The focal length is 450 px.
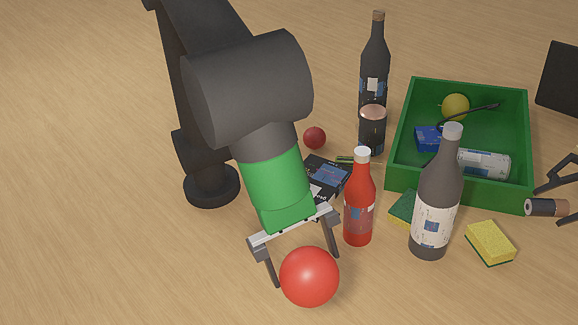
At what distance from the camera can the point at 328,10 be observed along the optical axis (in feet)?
6.067

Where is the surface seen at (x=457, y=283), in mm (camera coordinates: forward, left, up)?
(856, -318, -228)

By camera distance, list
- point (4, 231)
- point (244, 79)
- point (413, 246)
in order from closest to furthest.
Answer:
point (244, 79), point (413, 246), point (4, 231)

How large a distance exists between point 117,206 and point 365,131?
614 millimetres

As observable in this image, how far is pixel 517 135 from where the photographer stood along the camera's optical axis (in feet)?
3.805

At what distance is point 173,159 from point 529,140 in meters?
0.865

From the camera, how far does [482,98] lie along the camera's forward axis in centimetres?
124.6

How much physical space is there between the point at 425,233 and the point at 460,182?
12.9 cm

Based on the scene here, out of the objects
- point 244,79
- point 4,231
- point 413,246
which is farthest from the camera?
point 4,231

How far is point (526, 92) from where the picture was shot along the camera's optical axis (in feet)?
3.905

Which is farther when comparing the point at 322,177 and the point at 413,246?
the point at 322,177

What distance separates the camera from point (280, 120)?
0.469 meters

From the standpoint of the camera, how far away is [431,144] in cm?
112.4

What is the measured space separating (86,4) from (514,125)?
1837mm

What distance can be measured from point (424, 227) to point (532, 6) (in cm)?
136.9

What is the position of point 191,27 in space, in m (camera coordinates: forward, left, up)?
(0.519, 0.112, 0.154)

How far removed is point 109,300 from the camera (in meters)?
0.872

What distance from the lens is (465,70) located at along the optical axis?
143.5 centimetres

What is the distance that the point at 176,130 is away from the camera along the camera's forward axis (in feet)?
3.176

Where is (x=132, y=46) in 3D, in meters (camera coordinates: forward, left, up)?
(1.705, 0.586, 0.437)

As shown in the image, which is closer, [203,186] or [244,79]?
[244,79]

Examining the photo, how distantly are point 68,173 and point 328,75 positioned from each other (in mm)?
816

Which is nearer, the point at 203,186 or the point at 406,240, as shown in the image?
the point at 406,240
